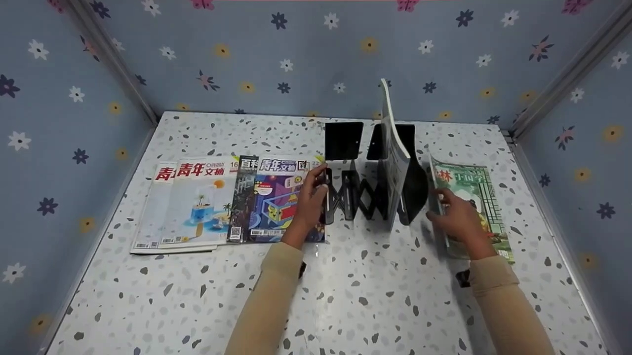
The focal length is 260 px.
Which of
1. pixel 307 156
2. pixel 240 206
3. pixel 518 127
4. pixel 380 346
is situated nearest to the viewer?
pixel 380 346

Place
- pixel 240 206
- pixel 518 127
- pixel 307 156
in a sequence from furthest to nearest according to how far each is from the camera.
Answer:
pixel 518 127 → pixel 307 156 → pixel 240 206

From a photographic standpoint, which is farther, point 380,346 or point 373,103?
point 373,103

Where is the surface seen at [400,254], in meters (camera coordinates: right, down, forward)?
(0.183, 0.175, 0.618)

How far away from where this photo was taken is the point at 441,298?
56.9cm

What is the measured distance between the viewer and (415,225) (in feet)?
2.17

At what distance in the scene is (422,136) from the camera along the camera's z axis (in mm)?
826

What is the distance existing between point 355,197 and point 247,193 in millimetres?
286

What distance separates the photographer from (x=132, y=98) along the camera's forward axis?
75.7 centimetres

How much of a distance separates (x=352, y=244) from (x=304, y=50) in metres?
0.51

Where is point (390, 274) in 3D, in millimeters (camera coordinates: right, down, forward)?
(152, 214, 593)

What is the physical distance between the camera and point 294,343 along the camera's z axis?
0.51 m

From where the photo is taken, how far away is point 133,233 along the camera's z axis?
618 mm

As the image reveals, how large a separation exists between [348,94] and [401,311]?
591mm

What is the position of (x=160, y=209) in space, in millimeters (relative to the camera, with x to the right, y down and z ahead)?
(-406, 72, 649)

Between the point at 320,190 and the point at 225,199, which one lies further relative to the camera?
the point at 225,199

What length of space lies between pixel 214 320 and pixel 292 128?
552 millimetres

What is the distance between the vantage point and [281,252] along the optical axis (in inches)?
19.18

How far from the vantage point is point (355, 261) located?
60.6 centimetres

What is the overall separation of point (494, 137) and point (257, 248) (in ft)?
2.63

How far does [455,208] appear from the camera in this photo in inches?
22.39

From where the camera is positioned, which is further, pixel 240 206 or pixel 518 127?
pixel 518 127

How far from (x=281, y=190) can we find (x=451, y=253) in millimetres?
440
